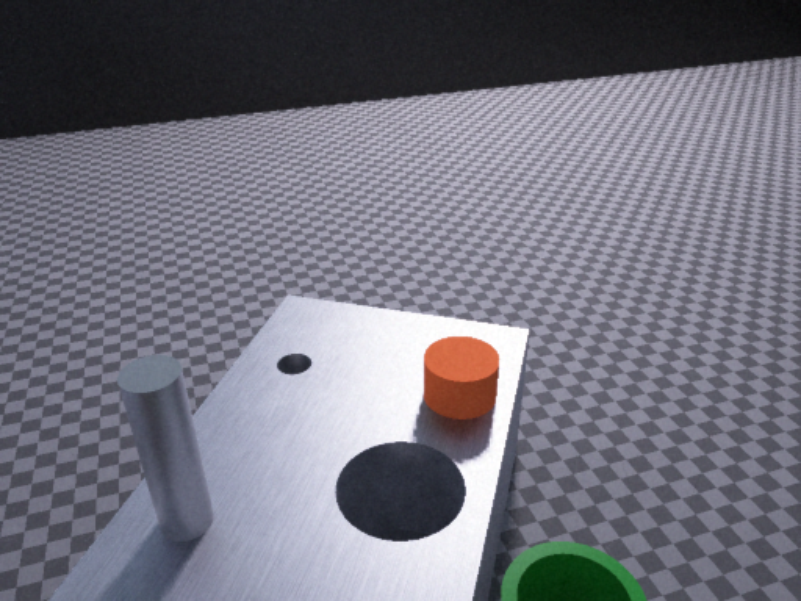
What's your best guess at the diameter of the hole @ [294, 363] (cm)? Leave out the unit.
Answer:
1.5
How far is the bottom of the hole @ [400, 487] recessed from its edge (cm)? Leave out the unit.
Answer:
4.9
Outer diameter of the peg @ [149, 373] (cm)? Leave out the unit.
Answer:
1.7
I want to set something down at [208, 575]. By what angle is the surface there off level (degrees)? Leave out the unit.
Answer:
0
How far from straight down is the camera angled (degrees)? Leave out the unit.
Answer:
58
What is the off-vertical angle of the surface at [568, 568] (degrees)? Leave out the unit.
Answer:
6
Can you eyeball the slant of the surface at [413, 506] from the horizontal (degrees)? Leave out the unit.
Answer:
90
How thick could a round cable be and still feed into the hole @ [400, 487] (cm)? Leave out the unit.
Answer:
4.5
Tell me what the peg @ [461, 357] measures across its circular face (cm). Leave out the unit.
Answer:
3.0
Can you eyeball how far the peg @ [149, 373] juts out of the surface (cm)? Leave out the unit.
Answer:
6.2
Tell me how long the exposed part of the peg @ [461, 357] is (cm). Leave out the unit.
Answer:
1.9
